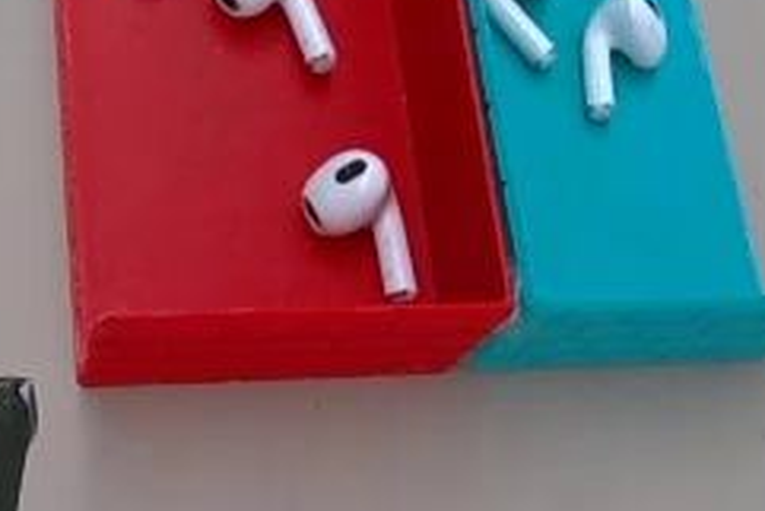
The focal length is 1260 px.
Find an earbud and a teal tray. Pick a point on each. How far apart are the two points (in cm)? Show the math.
Earbud: at (344, 198), depth ≈ 23.9 cm
Teal tray: at (633, 255), depth ≈ 26.4 cm
Offset across the image ≈ 6.1 cm
Depth offset = 26.4 − 23.9 = 2.5 cm
Total distance = √(offset across the image² + depth offset²) = √(6.1² + 2.5²) = 6.6 cm
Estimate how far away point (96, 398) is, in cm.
22.2
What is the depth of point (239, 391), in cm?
23.0
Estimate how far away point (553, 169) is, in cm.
26.7
